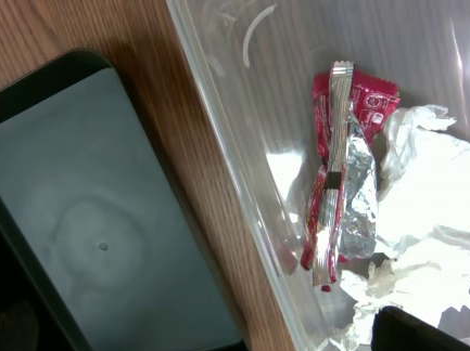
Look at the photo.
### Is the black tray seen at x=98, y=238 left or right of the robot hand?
left

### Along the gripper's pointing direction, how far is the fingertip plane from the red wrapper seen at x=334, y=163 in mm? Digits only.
112

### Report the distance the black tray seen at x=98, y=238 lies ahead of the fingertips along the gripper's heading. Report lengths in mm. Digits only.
180

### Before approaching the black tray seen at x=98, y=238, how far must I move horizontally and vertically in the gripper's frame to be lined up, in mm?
90 left; 92 down

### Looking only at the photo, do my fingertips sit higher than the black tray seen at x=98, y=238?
no

